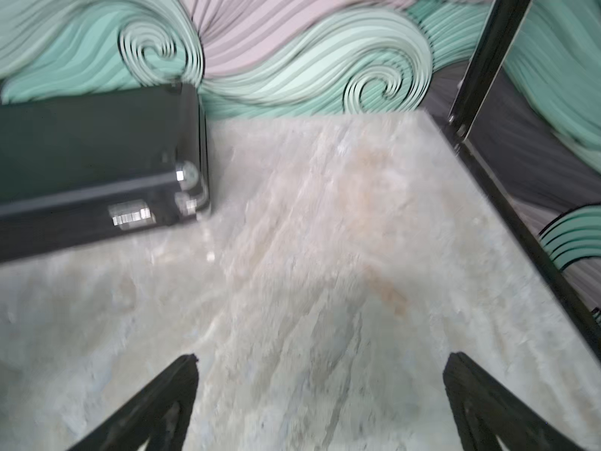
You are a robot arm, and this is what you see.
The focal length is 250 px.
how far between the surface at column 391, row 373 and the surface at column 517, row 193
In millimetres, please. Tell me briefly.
291 millimetres or so.

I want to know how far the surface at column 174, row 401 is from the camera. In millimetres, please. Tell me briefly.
Its depth is about 88 millimetres.

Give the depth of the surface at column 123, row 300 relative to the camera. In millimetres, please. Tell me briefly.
Roughly 233 millimetres.

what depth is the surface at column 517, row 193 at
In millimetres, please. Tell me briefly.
317 millimetres from the camera.

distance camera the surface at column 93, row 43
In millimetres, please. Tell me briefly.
367 millimetres or so.

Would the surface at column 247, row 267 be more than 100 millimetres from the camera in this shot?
Yep.

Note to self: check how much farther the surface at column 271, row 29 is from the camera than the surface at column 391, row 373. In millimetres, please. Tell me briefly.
Close to 167 millimetres.

